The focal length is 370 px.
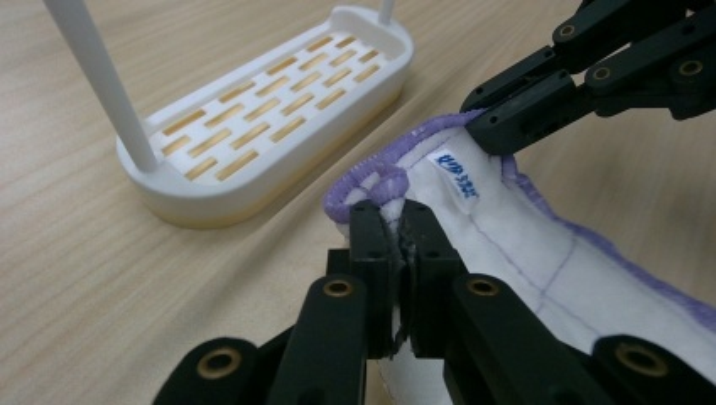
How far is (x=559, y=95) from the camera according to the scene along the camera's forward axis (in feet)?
0.413

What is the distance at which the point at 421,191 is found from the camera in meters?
0.118

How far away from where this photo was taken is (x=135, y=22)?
22.3cm

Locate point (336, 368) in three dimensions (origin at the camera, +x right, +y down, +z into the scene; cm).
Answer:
(-0.3, 2.3, 5.1)

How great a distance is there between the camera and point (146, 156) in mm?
130

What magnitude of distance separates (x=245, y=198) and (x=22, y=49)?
0.541 feet

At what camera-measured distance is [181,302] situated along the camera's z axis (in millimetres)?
136

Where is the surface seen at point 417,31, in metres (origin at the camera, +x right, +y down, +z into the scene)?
(0.043, -0.124, 0.263)

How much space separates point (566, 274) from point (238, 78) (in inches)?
6.97

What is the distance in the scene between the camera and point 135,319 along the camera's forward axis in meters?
0.131

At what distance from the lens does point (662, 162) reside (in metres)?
0.222

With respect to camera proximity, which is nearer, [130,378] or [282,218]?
[130,378]

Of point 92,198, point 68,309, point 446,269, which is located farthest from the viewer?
point 92,198

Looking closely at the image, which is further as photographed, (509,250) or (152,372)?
(509,250)

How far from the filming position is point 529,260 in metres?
0.147

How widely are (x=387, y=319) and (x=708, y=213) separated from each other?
228mm

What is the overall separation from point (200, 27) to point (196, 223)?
147mm
